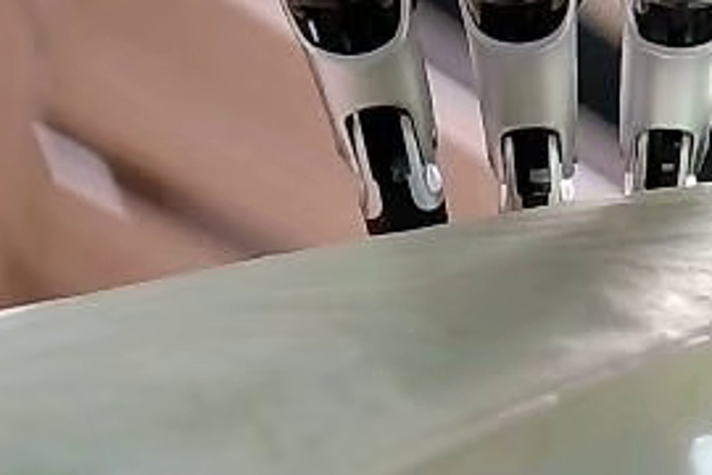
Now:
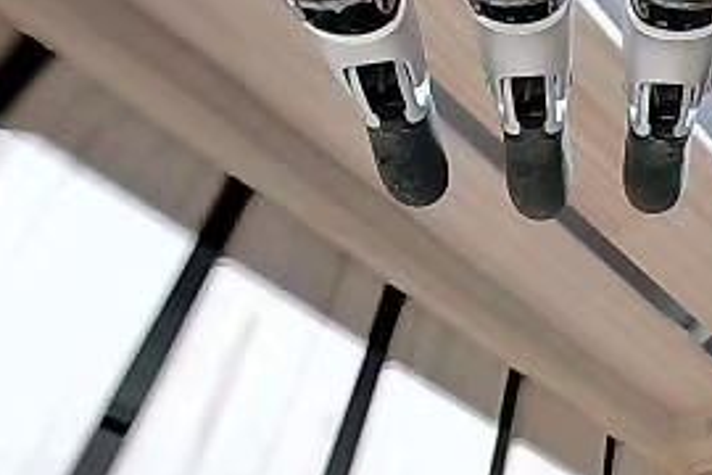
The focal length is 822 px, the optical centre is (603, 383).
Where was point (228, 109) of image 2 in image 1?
hidden
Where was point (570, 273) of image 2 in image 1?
out of view
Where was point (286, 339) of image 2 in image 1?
out of view
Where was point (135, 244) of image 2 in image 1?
out of view
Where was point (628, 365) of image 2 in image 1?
out of view
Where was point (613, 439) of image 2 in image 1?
out of view
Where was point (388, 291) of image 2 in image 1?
out of view
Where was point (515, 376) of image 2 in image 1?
out of view
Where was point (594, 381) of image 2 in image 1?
out of view
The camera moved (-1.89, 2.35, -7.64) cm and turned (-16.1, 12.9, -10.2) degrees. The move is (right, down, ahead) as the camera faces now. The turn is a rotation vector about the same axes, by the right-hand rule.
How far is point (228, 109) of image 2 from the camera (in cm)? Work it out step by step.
Same point in image 1: hidden, so can't triangulate
Depth ≈ 31.9 cm
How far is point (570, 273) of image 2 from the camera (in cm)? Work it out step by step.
Same point in image 1: out of view, so can't triangulate
Depth ≈ 39.2 cm
